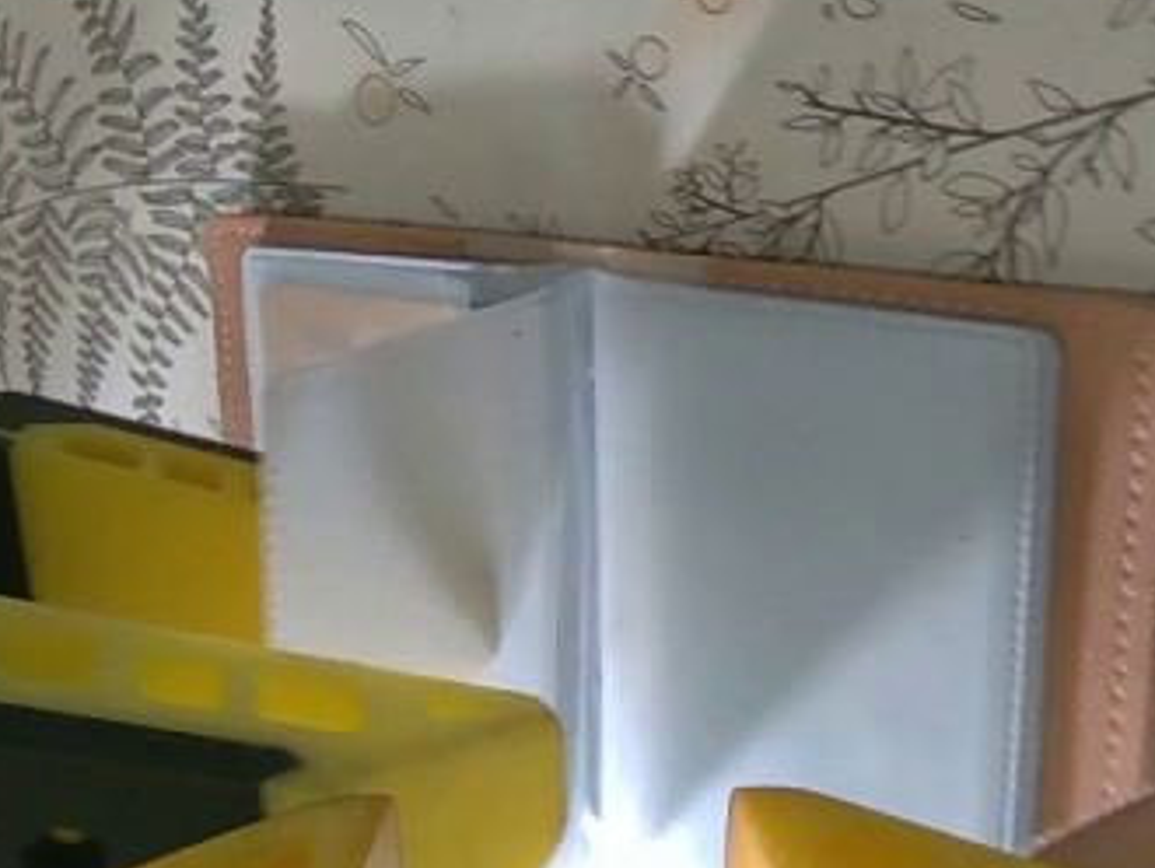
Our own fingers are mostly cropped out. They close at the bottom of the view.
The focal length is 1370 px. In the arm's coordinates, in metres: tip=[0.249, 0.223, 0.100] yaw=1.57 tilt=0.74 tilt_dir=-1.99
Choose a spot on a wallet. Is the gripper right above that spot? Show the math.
Wallet: at (799, 523)
Going straight down, the gripper lands at: (1014, 559)
Offset right in the image: about -0.027 m
Offset up in the image: about 0.000 m
Image right, in the arm's axes = (cos(yaw), sin(yaw)) = (cos(1.57), sin(1.57)) = (0.001, 1.000)
Image up, in the arm's axes = (-sin(yaw), cos(yaw)) = (-1.000, 0.001)
Move = offset right * image right + offset up * image up = -0.027 * (0.001, 1.000) + 0.000 * (-1.000, 0.001) = (0.000, -0.027) m
New position = tip + move = (0.249, 0.223) + (0.000, -0.027) = (0.249, 0.196) m
Length of the move = sqrt(0.000^2 + (-0.027)^2) = 0.027 m
Lined up (within 0.02 m)? 0.027 >= 0.02, so no
